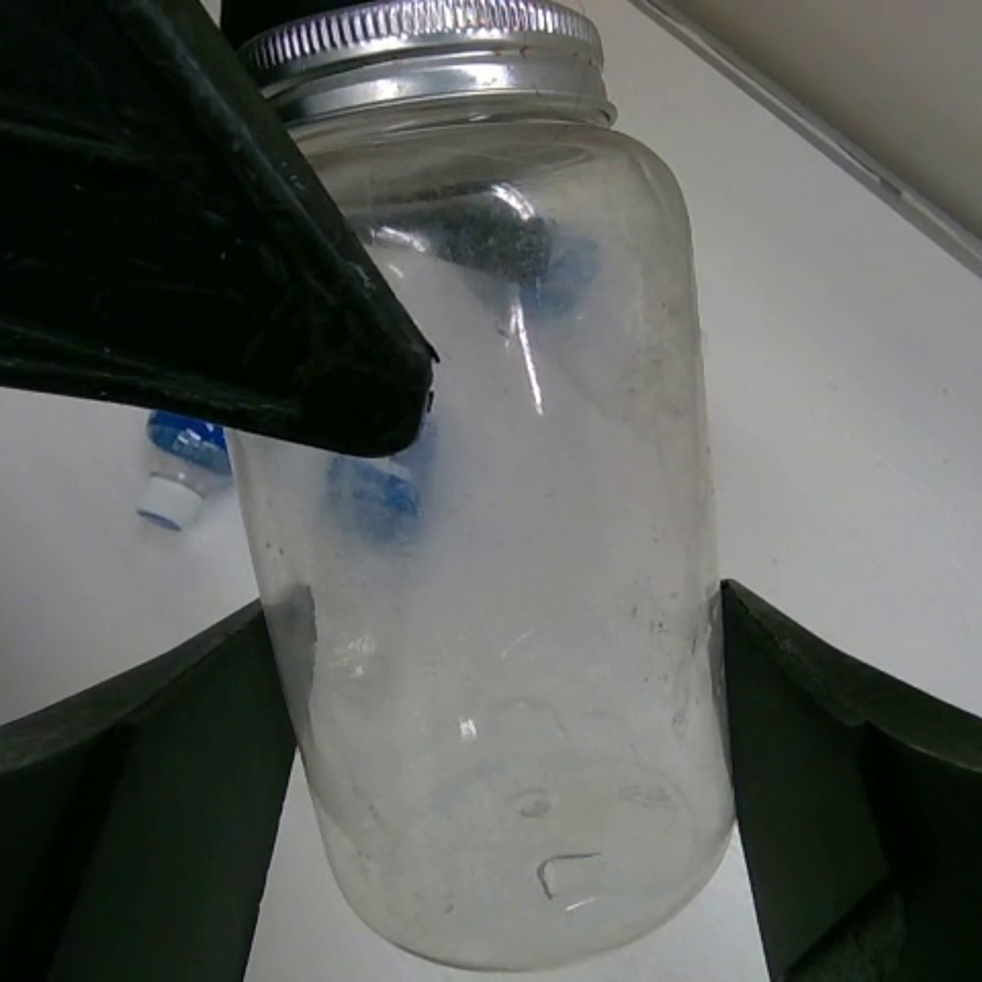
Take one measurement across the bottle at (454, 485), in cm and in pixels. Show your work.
Actual size ≈ 6.5 cm
Edges: (242, 501), (709, 466)
Size in pixels = √((709 − 242)² + (501 − 466)²) = 468 px
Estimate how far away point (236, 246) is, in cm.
7.8
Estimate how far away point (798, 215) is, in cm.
61.2
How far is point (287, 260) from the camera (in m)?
0.08
